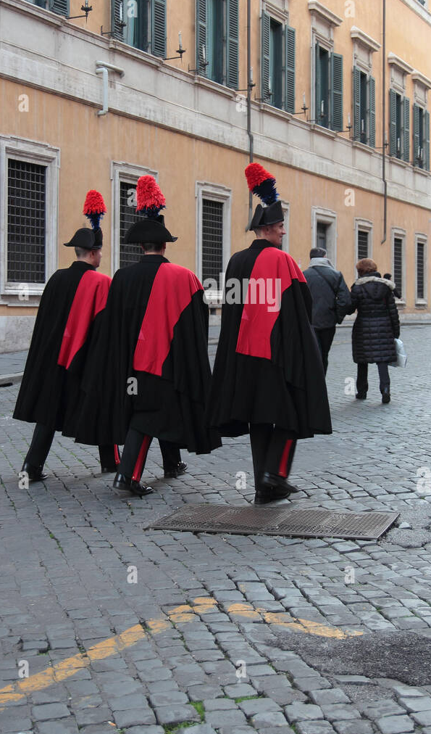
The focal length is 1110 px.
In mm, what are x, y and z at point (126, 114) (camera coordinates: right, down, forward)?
(-1525, -4316, 18881)

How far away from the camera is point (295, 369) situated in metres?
6.59

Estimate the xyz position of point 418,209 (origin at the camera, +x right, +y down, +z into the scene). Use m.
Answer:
(6.57, -5.08, 35.69)

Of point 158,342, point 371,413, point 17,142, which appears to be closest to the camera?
point 158,342

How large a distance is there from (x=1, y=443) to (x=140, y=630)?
5.08 m

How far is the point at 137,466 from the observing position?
6904 millimetres

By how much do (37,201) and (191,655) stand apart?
13.7 metres

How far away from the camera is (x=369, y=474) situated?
7630 mm

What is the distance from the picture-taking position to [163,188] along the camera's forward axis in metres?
20.3

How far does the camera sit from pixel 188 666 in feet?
12.7

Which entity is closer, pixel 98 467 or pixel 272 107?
pixel 98 467

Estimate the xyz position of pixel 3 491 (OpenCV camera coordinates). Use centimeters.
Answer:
(-134, 78, 709)

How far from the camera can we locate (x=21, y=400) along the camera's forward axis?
24.5ft

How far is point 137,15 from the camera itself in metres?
19.4

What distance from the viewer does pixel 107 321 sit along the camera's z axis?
23.6 feet

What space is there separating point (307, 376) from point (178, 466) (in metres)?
1.46

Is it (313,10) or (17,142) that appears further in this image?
(313,10)

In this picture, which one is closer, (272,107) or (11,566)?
(11,566)

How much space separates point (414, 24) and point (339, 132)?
9495 mm

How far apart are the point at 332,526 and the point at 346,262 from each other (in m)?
23.7

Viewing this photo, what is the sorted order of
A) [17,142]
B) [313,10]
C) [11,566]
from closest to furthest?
[11,566] → [17,142] → [313,10]

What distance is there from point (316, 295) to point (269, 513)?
20.5ft

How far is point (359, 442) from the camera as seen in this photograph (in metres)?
9.13
